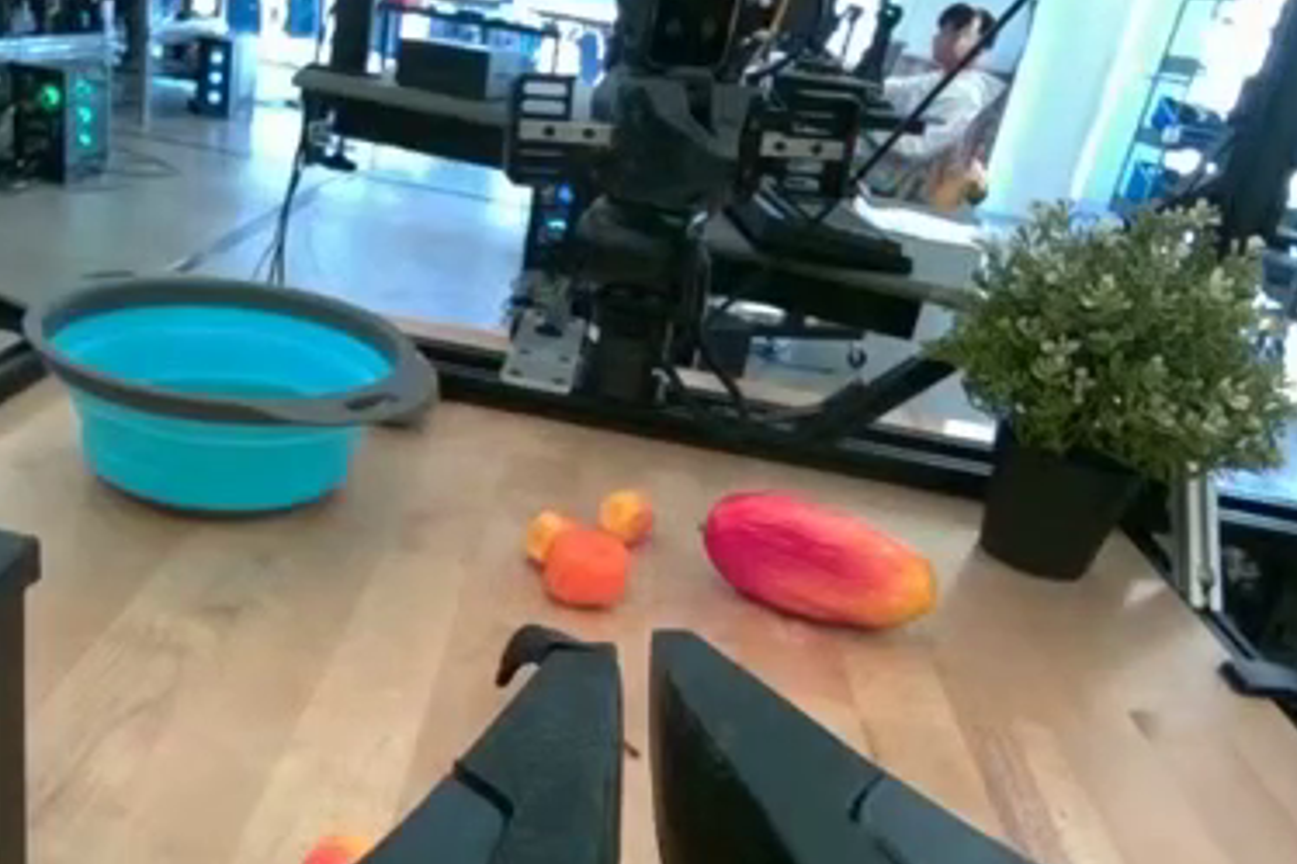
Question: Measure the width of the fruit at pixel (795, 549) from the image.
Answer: 0.056 m.

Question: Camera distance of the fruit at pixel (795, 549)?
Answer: 0.562 m.

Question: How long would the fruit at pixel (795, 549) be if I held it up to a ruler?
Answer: 0.117 m.

